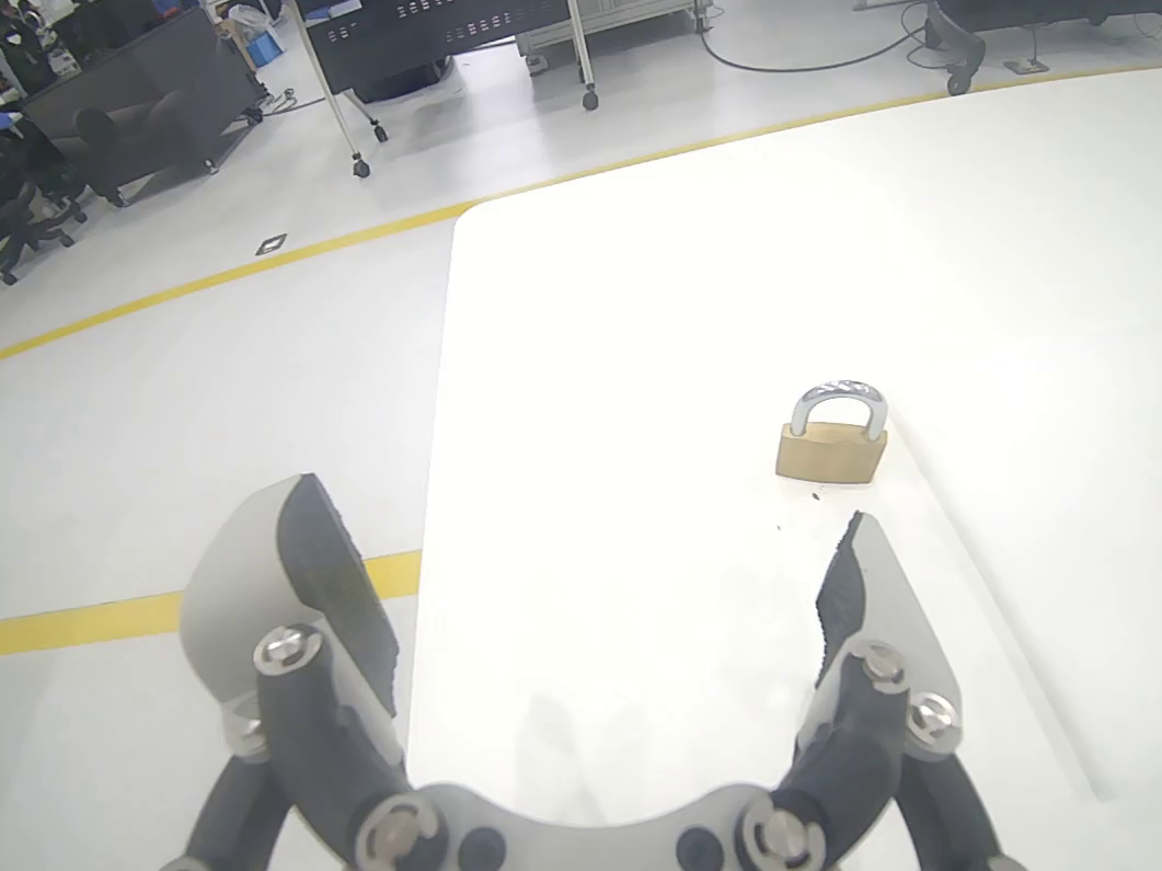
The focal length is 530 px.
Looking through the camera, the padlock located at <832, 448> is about 24 cm away.
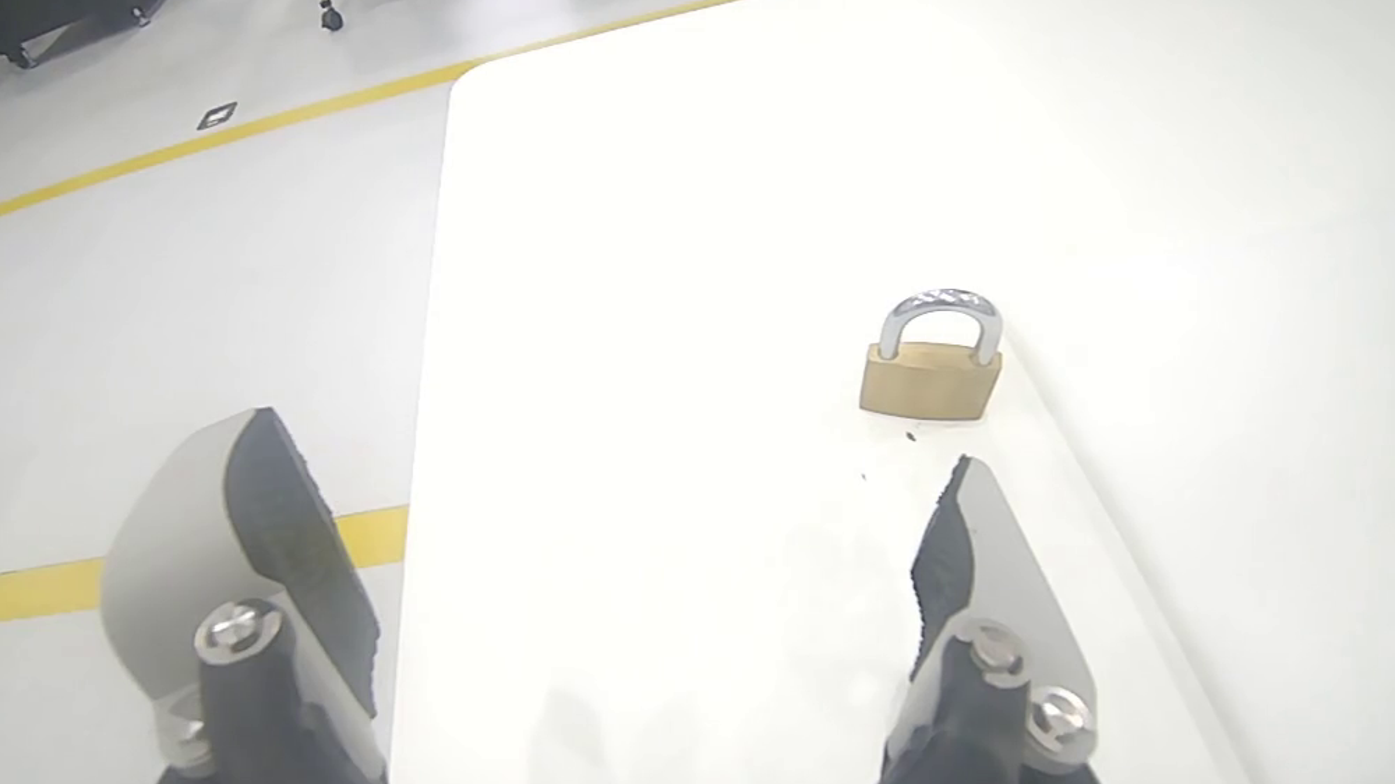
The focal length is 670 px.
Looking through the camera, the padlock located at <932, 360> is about 24 cm away.
